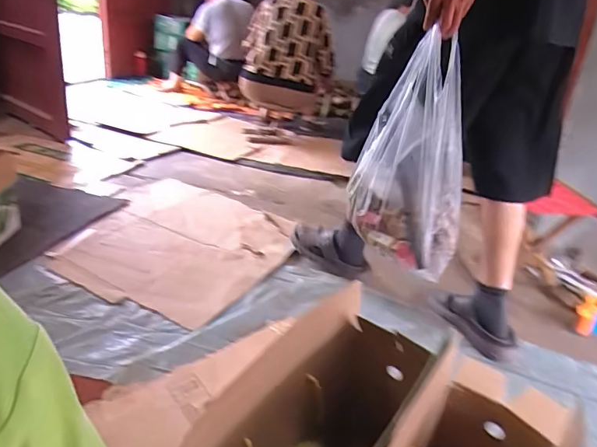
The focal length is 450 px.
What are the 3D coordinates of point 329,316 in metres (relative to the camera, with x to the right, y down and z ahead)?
(0.041, 0.122, 0.607)

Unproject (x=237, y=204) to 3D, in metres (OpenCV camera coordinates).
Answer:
(-0.258, -0.084, 1.861)

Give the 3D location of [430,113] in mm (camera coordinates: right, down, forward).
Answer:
(242, -203, 803)

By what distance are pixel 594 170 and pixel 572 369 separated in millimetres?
739

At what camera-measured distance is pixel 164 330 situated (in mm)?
1107

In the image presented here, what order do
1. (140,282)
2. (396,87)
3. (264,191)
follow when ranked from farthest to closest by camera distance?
(264,191), (140,282), (396,87)

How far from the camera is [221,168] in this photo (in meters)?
2.29

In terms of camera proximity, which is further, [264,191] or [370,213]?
[264,191]

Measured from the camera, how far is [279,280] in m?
1.35

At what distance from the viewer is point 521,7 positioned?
31.48 inches

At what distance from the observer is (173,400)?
923 mm

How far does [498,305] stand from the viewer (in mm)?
1094

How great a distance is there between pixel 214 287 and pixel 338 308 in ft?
2.36

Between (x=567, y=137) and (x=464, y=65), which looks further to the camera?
(x=567, y=137)

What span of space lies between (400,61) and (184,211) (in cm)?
104.0

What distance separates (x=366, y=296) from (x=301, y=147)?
1.59 meters

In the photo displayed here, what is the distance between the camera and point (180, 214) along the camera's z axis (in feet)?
5.39

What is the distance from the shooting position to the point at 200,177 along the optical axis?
81.42 inches

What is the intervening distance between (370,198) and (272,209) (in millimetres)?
1008

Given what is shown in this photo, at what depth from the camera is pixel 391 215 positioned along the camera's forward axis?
0.91 metres

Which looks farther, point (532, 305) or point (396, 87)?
point (532, 305)

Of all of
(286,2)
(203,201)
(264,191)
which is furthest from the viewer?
(286,2)

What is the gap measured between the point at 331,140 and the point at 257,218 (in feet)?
4.22
